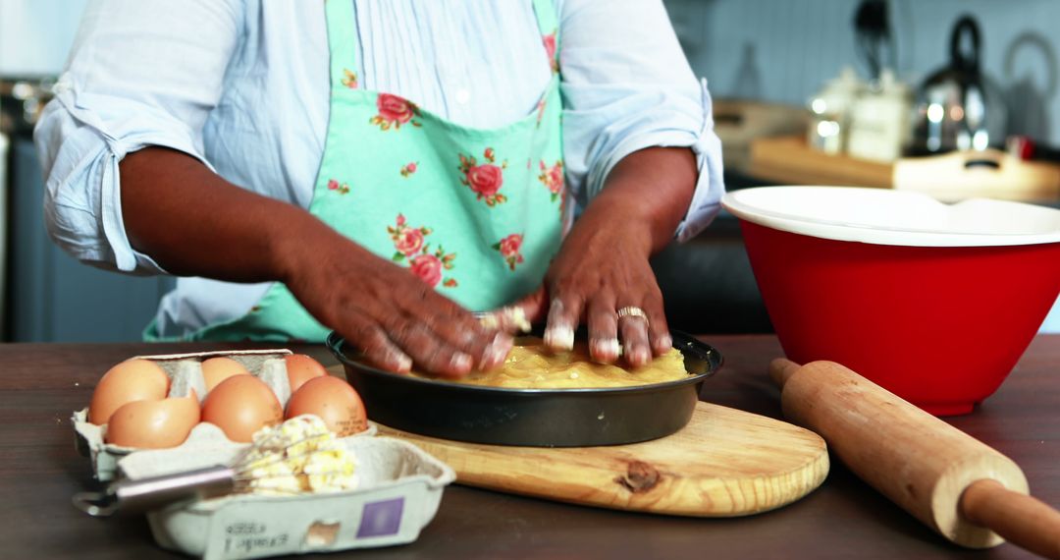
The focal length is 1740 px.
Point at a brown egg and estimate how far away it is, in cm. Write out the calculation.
Location: (154, 422)
Edges: (106, 432), (198, 414)
Apparent size = √((198 − 106)² + (432 − 414)²) = 94 px
Real size ≈ 5.2 cm
Depth = focal length × real size ÷ apparent size = 1740 × 5.2 ÷ 94 = 96.3 cm
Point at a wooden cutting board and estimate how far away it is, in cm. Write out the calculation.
Location: (655, 469)
Edges: (382, 434), (826, 466)
Apparent size = √((826 − 382)² + (466 − 434)²) = 445 px
Real size ≈ 26.4 cm
Depth = focal length × real size ÷ apparent size = 1740 × 26.4 ÷ 445 = 103.2 cm
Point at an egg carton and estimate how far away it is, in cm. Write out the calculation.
Location: (184, 387)
Edges: (76, 444), (286, 364)
Apparent size = √((286 − 76)² + (444 − 364)²) = 225 px
Real size ≈ 13.5 cm
Depth = focal length × real size ÷ apparent size = 1740 × 13.5 ÷ 225 = 104.4 cm
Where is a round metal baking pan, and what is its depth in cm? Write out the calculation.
Location: (531, 405)
Edges: (366, 402), (693, 405)
Apparent size = √((693 − 366)² + (405 − 402)²) = 327 px
Real size ≈ 19.9 cm
Depth = focal length × real size ÷ apparent size = 1740 × 19.9 ÷ 327 = 105.9 cm
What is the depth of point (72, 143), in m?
1.270
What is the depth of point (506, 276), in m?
1.531
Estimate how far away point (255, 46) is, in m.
1.406
